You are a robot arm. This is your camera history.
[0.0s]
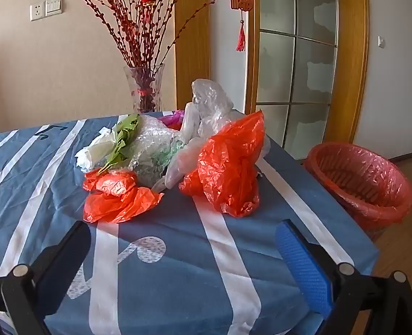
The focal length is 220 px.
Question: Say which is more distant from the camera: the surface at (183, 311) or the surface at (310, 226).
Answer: surface at (310, 226)

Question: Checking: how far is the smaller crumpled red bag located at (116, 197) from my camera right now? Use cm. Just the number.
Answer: 27.8

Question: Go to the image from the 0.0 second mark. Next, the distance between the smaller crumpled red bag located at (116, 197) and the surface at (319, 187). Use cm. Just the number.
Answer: 31.7

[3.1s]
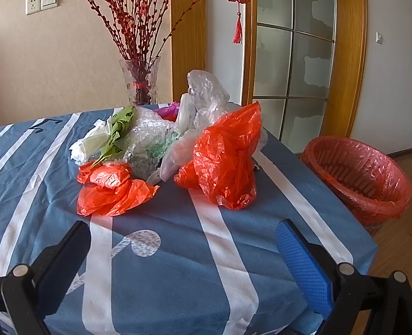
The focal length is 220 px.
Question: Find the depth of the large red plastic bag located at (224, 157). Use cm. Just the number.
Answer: 26.6

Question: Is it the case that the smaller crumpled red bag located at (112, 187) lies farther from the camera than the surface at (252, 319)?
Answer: yep

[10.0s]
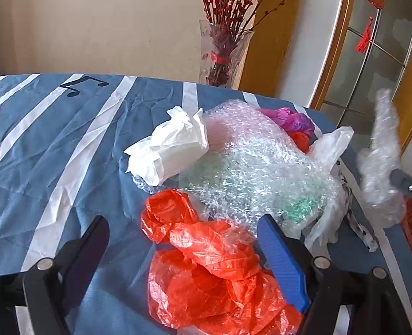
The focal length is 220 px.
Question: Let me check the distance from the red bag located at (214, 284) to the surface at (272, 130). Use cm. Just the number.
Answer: 16.5

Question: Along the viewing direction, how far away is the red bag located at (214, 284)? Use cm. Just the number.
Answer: 14.5

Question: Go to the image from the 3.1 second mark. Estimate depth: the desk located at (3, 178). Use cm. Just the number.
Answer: 28.5

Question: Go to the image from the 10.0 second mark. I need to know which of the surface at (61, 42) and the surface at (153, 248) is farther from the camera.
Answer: surface at (61, 42)

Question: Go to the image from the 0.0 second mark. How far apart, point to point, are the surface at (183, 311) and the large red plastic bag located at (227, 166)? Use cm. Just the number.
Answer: 17.2

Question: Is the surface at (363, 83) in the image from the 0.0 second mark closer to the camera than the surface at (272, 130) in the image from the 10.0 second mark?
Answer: nope

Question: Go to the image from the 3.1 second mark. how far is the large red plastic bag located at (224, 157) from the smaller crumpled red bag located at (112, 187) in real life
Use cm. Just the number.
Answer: 14.7

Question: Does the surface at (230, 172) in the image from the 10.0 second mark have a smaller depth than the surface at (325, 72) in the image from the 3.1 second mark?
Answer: yep

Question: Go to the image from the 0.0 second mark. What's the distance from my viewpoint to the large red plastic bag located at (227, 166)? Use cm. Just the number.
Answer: 27.3

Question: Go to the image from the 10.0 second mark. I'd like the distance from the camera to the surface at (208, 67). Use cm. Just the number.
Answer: 50.5

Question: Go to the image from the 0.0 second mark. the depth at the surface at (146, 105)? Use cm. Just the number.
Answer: 68.8

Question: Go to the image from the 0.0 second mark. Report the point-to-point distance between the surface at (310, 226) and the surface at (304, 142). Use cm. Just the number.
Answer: 168.4

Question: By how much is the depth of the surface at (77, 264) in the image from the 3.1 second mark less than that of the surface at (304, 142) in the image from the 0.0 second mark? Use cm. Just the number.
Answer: 168.8

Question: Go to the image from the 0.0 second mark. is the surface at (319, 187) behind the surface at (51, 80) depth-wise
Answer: nope

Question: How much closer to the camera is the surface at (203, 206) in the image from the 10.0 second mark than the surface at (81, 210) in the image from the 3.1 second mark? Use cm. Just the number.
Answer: 5.2

